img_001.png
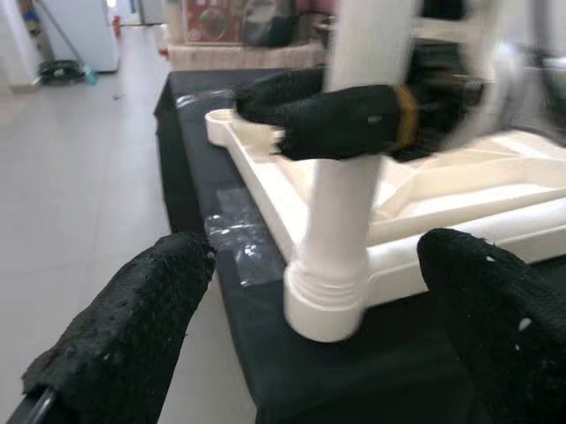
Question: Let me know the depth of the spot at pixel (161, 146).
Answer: approx. 35.3 inches

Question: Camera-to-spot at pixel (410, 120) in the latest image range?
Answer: approx. 6.7 inches

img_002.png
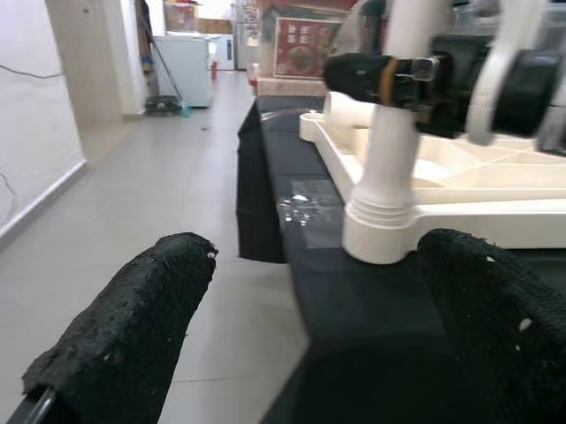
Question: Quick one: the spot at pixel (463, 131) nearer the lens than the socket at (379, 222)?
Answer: yes

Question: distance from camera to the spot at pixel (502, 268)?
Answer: approx. 2.9 inches

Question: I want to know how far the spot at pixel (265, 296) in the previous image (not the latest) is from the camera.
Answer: approx. 11.6 inches

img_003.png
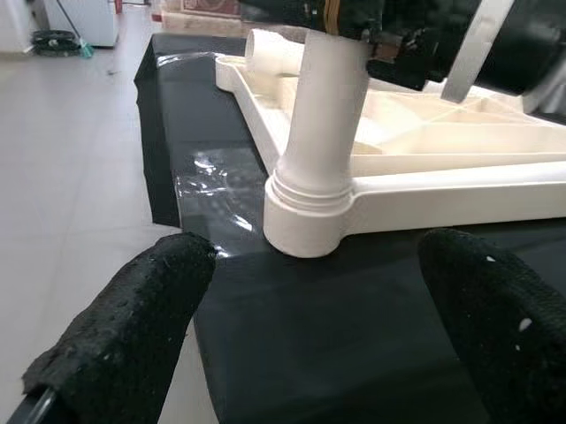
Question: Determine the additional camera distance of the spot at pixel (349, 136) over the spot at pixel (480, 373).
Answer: approx. 5.0 inches

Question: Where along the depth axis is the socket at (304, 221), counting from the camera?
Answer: approx. 8.9 inches

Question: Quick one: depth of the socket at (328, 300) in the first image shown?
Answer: approx. 9.4 inches

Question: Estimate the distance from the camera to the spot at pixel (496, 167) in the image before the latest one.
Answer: approx. 17.4 inches

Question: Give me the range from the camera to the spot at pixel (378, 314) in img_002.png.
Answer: approx. 10.5 inches

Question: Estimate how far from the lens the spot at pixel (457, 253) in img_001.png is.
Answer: approx. 3.3 inches

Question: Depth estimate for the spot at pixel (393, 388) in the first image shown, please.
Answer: approx. 9.9 inches

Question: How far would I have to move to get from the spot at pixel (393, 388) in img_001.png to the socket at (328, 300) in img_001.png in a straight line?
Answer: approx. 3.2 inches

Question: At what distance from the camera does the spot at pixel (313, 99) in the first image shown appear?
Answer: approx. 6.1 inches

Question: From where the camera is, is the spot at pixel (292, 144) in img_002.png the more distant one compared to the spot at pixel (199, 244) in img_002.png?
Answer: yes

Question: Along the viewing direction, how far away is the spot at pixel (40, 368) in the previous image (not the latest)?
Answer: approx. 2.2 inches

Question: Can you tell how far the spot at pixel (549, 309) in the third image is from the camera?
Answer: approx. 2.4 inches

